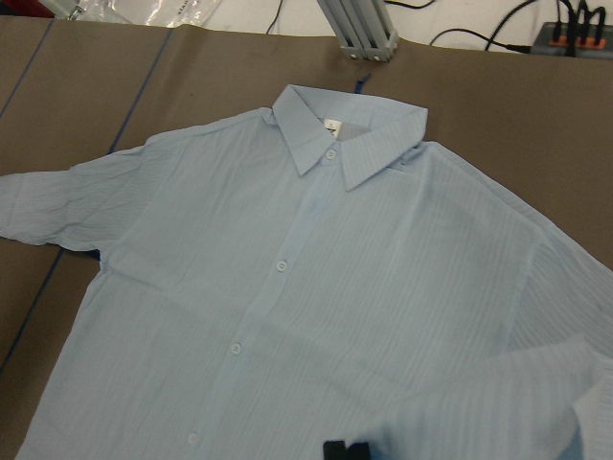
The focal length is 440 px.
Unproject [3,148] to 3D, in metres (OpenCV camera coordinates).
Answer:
(-0.606, -0.160, 0.878)

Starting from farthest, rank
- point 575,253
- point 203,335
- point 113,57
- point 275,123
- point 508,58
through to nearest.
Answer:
1. point 113,57
2. point 275,123
3. point 203,335
4. point 508,58
5. point 575,253

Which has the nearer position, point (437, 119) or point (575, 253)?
point (575, 253)

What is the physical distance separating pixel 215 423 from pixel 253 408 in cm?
5.1

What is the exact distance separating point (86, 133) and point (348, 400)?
63.5 cm

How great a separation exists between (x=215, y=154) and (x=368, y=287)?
299 millimetres

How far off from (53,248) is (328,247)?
481 millimetres

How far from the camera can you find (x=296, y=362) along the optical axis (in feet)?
1.541

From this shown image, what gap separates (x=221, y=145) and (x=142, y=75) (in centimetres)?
25.5

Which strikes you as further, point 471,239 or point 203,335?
point 203,335

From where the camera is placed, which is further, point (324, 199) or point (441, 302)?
point (324, 199)

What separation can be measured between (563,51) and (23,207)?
86.2 centimetres

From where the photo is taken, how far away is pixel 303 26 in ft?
2.539

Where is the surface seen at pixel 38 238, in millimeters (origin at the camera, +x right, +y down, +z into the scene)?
(-446, 16, 733)

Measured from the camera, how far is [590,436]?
0.206 meters

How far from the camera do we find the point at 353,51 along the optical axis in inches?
21.57

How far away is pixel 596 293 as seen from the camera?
377mm

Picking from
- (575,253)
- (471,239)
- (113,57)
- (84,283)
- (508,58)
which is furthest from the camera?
(113,57)

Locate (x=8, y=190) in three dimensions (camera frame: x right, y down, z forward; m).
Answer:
(-0.555, -0.071, 0.817)

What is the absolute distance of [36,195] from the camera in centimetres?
77.5

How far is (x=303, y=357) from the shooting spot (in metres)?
0.468

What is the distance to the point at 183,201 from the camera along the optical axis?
2.024ft

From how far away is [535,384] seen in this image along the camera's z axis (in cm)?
21.5
